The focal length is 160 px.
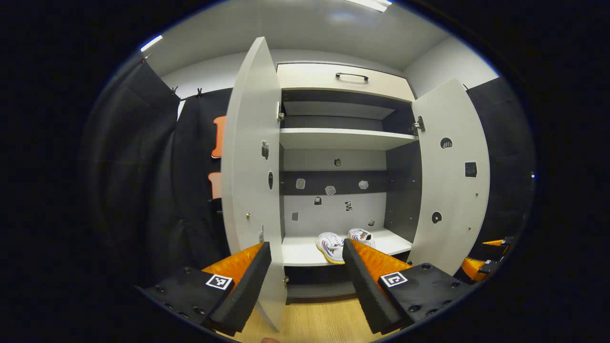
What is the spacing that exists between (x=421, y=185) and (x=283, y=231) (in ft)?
1.93

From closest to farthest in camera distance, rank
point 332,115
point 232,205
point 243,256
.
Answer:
point 243,256
point 232,205
point 332,115

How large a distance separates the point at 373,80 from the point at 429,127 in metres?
0.27

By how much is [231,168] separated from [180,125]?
40.77 inches

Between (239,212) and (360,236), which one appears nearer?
(239,212)

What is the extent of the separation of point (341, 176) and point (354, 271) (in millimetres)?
625

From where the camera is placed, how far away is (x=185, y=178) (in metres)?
0.72

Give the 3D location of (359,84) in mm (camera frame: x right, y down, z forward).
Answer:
(188, -345, 416)

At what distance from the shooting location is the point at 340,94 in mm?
455

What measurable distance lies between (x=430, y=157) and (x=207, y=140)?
1.11m

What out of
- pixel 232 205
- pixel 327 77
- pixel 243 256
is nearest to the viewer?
pixel 243 256

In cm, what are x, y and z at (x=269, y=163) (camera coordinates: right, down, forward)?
(-7.5, -2.4, 31.9)

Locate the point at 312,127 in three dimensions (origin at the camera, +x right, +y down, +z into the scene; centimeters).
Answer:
(3.6, -24.2, 68.2)

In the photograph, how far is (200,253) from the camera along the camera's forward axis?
671 mm

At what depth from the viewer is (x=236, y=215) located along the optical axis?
15.2cm

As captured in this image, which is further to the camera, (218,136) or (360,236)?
(218,136)

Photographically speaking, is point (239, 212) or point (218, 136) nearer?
point (239, 212)

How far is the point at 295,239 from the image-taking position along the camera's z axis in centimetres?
60.1

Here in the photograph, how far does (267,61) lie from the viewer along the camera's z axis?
229 millimetres

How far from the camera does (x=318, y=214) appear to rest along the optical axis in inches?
26.92

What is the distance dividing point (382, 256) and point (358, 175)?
25.15 inches

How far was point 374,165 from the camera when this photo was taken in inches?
27.81

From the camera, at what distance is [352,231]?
1.886ft
